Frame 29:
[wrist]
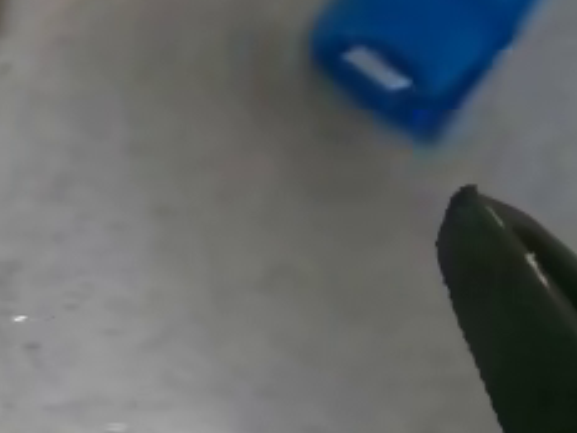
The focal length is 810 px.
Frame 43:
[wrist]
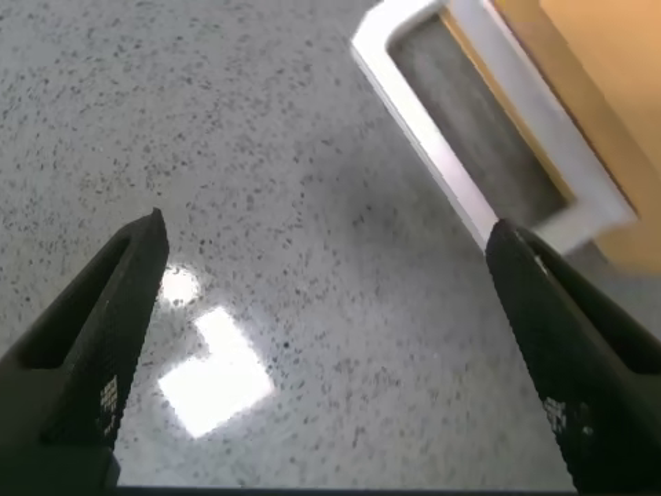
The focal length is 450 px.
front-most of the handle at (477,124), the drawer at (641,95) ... the drawer
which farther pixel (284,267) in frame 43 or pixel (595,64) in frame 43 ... pixel (284,267) in frame 43
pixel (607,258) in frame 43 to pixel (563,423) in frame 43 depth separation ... 6.5 in
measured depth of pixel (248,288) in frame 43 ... 10.3 in
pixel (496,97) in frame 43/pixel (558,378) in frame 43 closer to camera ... pixel (558,378) in frame 43
